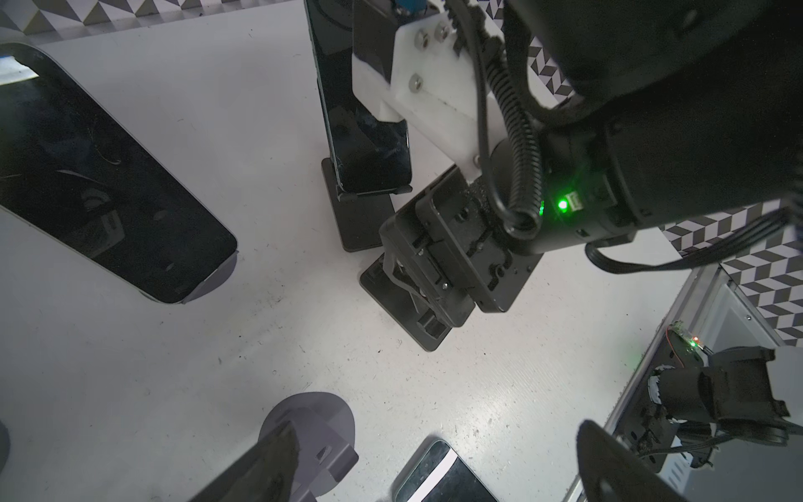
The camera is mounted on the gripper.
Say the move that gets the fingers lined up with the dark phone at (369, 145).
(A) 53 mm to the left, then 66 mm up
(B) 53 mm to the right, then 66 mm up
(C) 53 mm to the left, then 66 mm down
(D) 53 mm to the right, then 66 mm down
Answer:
A
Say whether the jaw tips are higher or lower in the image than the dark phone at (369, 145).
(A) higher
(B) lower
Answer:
B
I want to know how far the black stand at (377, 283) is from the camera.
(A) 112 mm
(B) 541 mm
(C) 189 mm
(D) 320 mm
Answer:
D
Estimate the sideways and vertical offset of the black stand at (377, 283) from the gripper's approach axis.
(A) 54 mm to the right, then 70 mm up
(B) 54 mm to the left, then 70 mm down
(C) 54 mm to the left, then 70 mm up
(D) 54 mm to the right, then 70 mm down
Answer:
B
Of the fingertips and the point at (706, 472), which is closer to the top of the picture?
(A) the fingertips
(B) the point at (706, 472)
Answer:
A
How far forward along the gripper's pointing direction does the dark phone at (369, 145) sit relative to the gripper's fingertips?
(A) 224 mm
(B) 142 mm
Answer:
A
